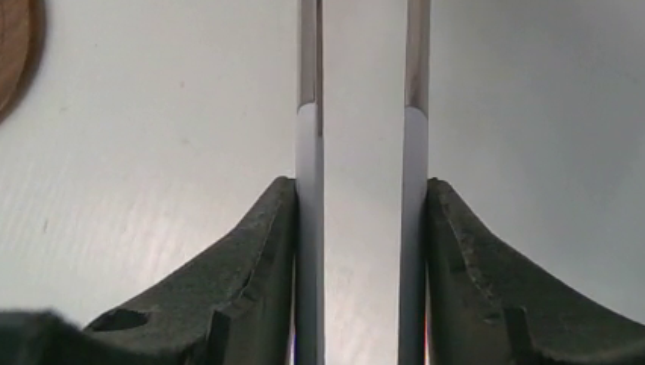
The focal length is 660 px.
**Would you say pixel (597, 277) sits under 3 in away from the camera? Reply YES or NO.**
NO

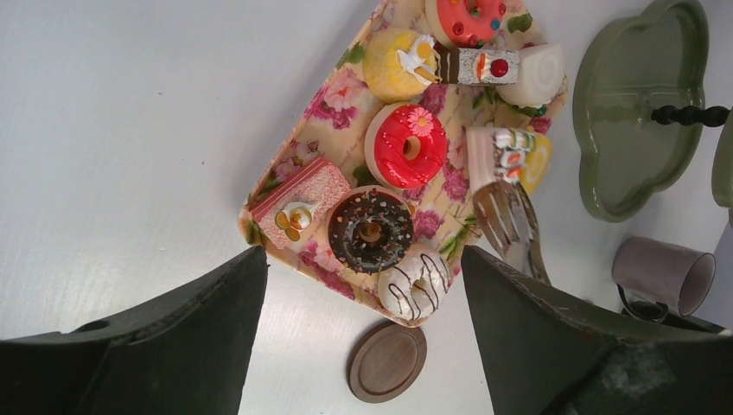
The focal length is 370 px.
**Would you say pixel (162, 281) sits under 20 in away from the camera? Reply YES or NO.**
YES

